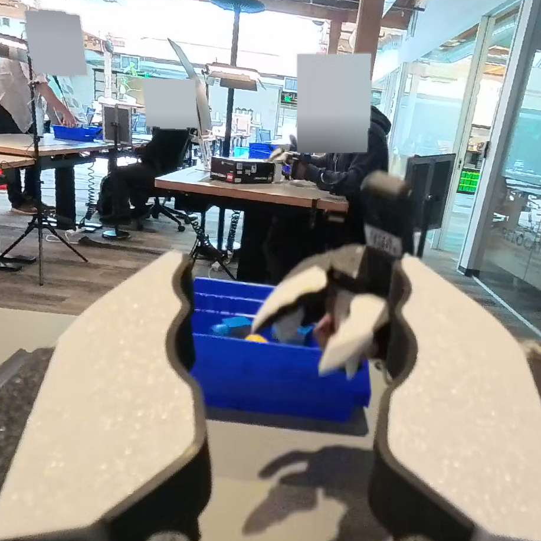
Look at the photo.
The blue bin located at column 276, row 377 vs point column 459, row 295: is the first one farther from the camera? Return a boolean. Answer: true
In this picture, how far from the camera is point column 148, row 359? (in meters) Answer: 0.089 meters
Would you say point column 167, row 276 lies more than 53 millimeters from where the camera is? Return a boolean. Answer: true
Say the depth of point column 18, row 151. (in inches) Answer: 122.5 inches
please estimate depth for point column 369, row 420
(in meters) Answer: 0.592 meters
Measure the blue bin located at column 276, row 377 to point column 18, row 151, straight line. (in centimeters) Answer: 311.2 centimeters
